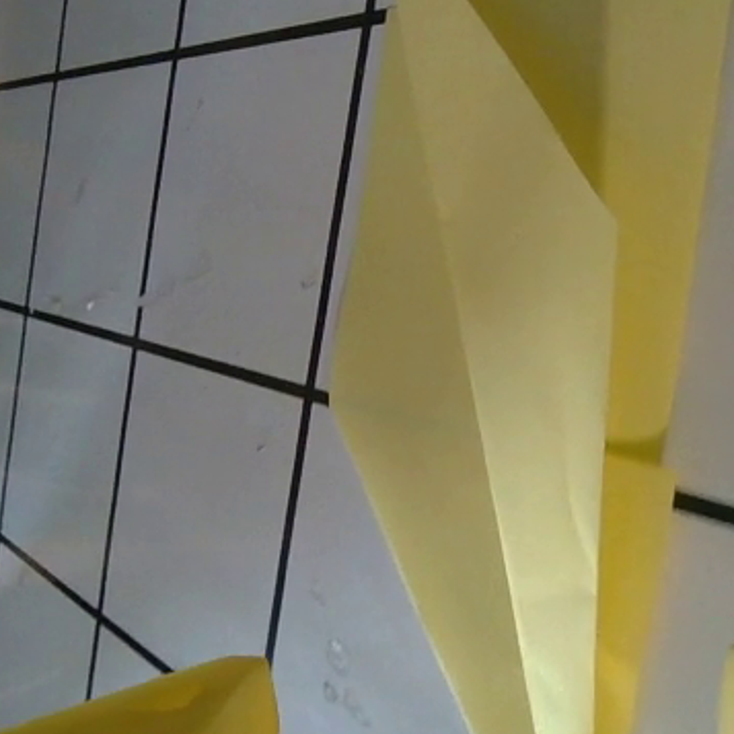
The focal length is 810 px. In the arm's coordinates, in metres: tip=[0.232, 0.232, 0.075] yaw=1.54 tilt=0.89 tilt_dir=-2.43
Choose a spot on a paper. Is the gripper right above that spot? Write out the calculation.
Paper: pixel (508, 346)
Spot straight below the gripper: (730, 627)
Error right in the image: about -0.044 m
Error up in the image: about 0.057 m
Image right, in the arm's axes = (cos(yaw), sin(yaw)) = (cos(1.54), sin(1.54)) = (0.031, 1.000)
Image up, in the arm's axes = (-sin(yaw), cos(yaw)) = (-1.000, 0.031)
Move = error right * image right + error up * image up = -0.044 * (0.031, 1.000) + 0.057 * (-1.000, 0.031) = (-0.058, -0.042) m
New position = tip + move = (0.232, 0.232) + (-0.058, -0.042) = (0.174, 0.190) m
Length of the move = sqrt((-0.058)^2 + (-0.042)^2) = 0.072 m
Lined up (within 0.02 m)? 0.072 >= 0.02, so no
